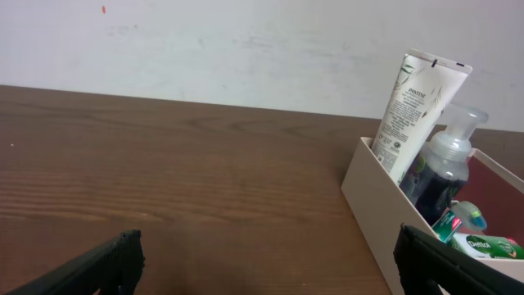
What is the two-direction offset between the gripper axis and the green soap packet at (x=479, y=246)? 25.0 centimeters to the right, then 16.5 centimeters down.
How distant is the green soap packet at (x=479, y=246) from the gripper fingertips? ~33.7 centimeters.
